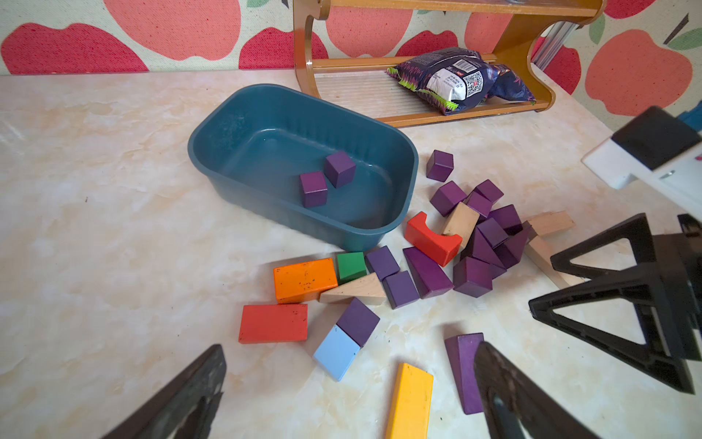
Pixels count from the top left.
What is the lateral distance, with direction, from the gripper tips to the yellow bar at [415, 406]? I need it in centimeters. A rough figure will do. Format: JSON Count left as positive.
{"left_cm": -6}
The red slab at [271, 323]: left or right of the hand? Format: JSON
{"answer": "left"}
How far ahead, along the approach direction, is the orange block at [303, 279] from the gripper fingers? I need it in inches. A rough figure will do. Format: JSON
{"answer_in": 5}
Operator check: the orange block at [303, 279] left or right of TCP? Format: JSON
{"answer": "left"}
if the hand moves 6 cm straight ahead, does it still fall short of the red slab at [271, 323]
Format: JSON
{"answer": true}
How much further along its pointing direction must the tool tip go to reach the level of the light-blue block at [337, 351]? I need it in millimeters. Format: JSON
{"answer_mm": 75}
